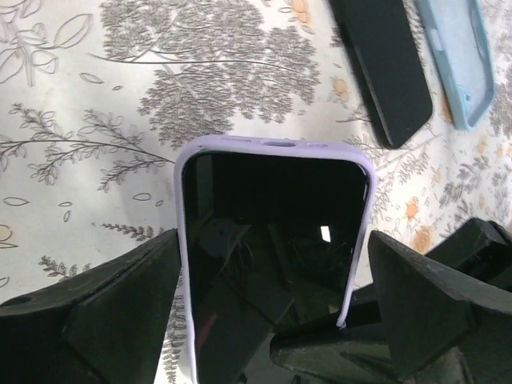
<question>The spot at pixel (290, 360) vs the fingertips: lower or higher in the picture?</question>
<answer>lower</answer>
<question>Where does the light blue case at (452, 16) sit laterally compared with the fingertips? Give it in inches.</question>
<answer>6.4 to the right</answer>
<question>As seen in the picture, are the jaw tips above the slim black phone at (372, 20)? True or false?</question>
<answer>false</answer>
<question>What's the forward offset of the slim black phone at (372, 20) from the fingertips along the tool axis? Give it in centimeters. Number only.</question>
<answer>17.5</answer>
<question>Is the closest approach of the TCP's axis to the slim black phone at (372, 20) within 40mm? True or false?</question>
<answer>false</answer>
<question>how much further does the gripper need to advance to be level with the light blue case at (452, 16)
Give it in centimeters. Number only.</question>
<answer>25.2</answer>
